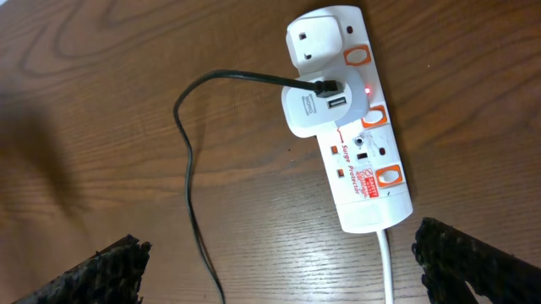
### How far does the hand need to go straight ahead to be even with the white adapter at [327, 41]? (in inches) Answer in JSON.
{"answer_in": 7.2}

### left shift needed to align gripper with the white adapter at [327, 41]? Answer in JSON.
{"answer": false}

